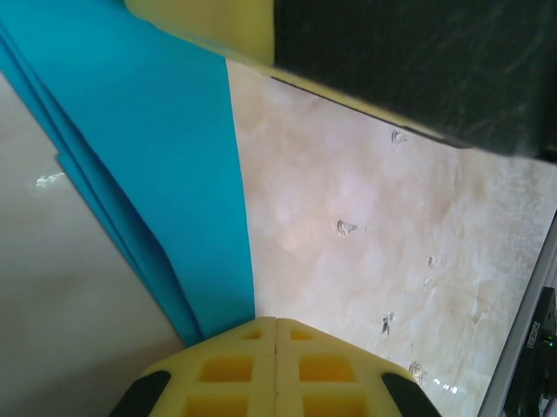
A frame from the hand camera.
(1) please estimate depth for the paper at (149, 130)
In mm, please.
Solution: approximately 72 millimeters
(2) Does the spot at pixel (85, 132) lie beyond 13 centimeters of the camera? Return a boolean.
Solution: false
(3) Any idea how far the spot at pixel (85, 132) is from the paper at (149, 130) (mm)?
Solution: approximately 12 millimeters
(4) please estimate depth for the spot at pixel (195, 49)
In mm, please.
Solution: approximately 77 millimeters
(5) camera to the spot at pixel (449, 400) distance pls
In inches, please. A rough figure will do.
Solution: approximately 8 inches
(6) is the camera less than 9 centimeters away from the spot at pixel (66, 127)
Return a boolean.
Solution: true
